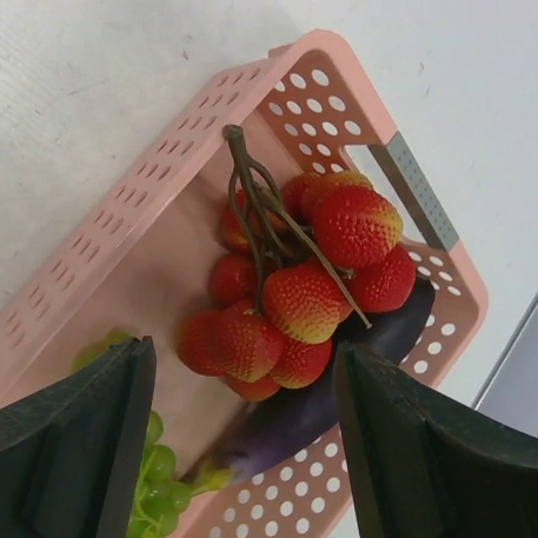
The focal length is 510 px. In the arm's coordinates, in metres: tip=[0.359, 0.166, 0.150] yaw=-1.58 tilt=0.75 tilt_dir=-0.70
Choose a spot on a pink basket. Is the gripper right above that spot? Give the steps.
Pink basket: at (118, 246)
Going straight down, the gripper lands at: (105, 245)
Offset right in the image: about -0.017 m, ignoring height (the point only appears right of the landing spot because of the viewpoint)
Offset up in the image: about 0.019 m
Image right, in the arm's axes = (cos(yaw), sin(yaw)) = (cos(-1.58), sin(-1.58)) = (-0.009, -1.000)
Image up, in the arm's axes = (-sin(yaw), cos(yaw)) = (1.000, -0.009)
Move = offset right * image right + offset up * image up = -0.017 * (-0.009, -1.000) + 0.019 * (1.000, -0.009) = (0.019, 0.017) m
Goal = tip + move = (0.359, 0.166) + (0.019, 0.017) = (0.378, 0.183) m
Length of the move = sqrt(0.019^2 + 0.017^2) = 0.025 m
Lined up (within 0.02 m)? 0.025 >= 0.02, so no
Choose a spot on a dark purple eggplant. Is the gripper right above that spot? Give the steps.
Dark purple eggplant: at (287, 420)
Going straight down, the gripper lands at: (105, 245)
Offset right in the image: about 0.085 m
Offset up in the image: about -0.106 m
Image right, in the arm's axes = (cos(yaw), sin(yaw)) = (cos(-1.58), sin(-1.58)) = (-0.009, -1.000)
Image up, in the arm's axes = (-sin(yaw), cos(yaw)) = (1.000, -0.009)
Move = offset right * image right + offset up * image up = 0.085 * (-0.009, -1.000) + (-0.106) * (1.000, -0.009) = (-0.107, -0.084) m
Goal = tip + move = (0.359, 0.166) + (-0.107, -0.084) = (0.252, 0.082) m
Length of the move = sqrt((-0.107)^2 + (-0.084)^2) = 0.136 m
Lined up (within 0.02 m)? 0.136 >= 0.02, so no
